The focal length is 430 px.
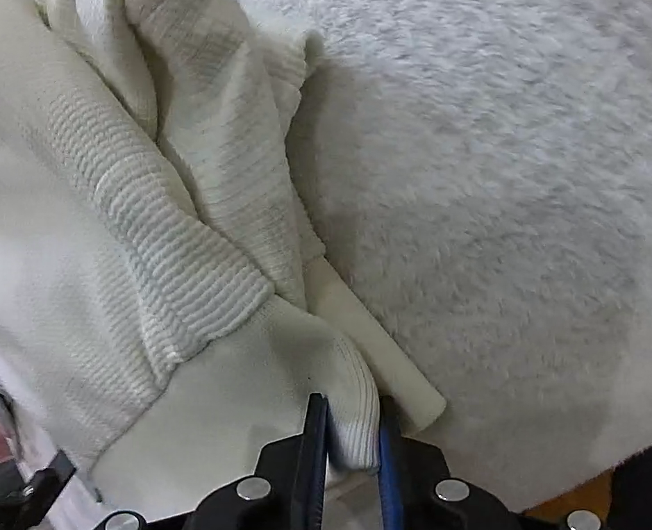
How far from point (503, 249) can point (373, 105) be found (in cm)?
5.9

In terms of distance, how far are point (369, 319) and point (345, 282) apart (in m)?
0.02

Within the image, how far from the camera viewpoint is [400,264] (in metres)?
0.13

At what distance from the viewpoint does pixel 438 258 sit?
4.94 inches

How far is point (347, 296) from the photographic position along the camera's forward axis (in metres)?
0.14

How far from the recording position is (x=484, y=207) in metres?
0.11

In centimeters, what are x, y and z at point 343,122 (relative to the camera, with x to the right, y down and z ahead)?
(0.5, -4.7, 13.5)

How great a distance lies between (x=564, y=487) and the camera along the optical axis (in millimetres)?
117

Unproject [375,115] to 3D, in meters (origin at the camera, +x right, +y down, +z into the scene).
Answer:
(0.015, -0.047, 0.128)

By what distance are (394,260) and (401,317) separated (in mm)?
19

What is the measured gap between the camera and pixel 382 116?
0.416 feet

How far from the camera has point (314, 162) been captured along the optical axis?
144 millimetres

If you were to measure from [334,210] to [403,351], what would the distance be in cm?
5.2

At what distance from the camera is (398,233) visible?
0.432ft

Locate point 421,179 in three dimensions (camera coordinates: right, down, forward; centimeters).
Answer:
(2.8, -2.6, 12.3)

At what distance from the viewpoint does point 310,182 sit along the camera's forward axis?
0.481 feet

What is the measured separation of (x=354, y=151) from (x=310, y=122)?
0.02m
